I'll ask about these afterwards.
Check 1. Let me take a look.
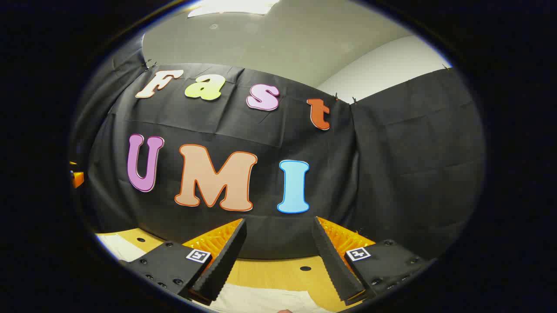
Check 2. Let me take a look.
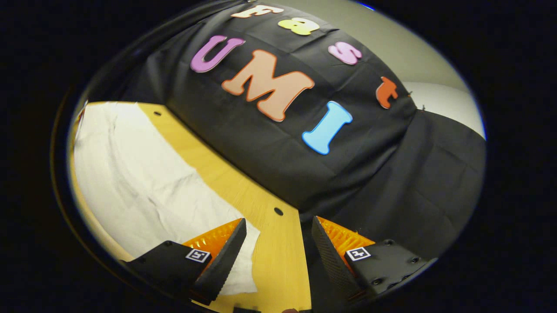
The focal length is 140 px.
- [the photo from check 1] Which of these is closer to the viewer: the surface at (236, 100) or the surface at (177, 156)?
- the surface at (177, 156)
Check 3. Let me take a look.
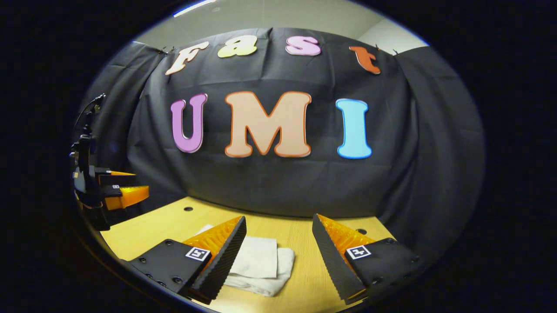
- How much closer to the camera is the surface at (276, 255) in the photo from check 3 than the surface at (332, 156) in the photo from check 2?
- 34.9 cm
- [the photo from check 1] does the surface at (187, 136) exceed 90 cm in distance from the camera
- no
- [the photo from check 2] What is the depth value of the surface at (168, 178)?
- 29.5 cm
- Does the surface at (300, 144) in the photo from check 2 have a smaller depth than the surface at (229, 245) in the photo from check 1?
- no
